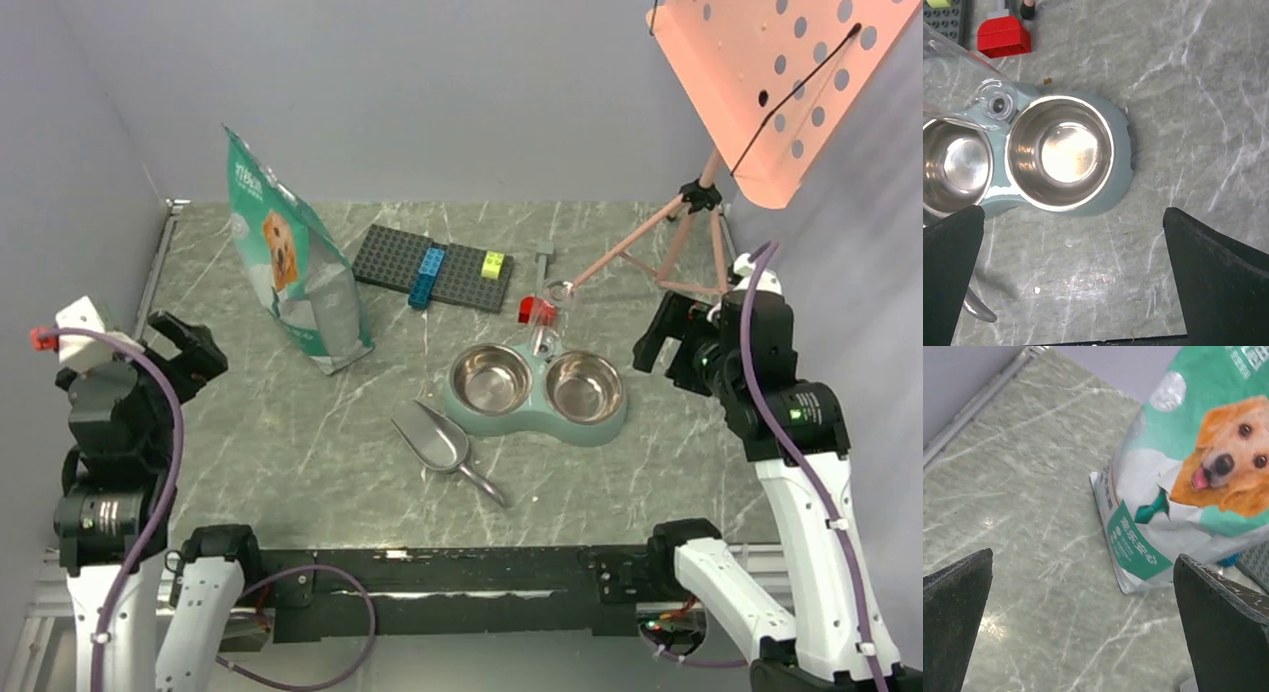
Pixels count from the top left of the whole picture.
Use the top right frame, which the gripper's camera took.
Q1. What's farther from the viewpoint: point (x=990, y=252) or point (x=1195, y=175)?
A1. point (x=990, y=252)

Q2. Please tell me the depth of point (x=1023, y=92) as seen from the camera. Answer in cm. Leave out the unit.
A2. 36.6

Q3. Point (x=1262, y=27) — depth (cm)? Leave out the unit.
A3. 36.2

